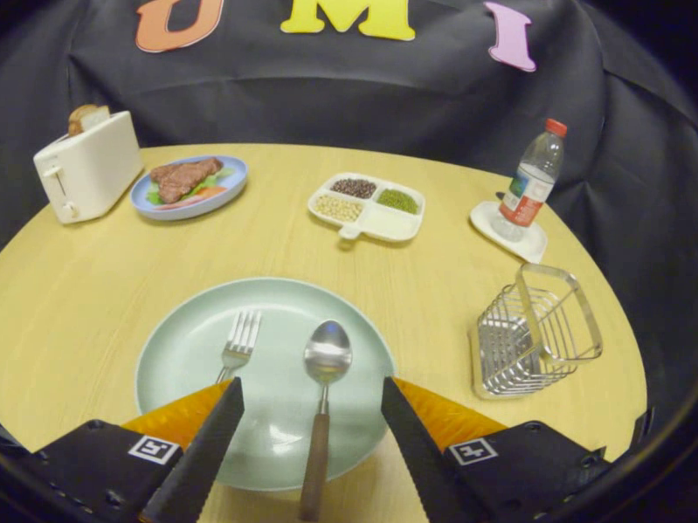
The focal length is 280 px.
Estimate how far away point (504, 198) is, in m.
0.366
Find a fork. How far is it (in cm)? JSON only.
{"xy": [247, 321], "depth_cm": 23.7}
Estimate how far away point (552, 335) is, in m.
0.231
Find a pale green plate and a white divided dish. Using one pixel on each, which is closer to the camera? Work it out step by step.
Pale green plate: at (181, 354), depth: about 20.1 cm
White divided dish: at (387, 223), depth: about 37.2 cm
Depths: 20.1 < 37.2
Closer: pale green plate
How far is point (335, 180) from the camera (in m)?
0.457
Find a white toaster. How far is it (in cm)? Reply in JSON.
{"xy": [100, 153], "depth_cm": 28.5}
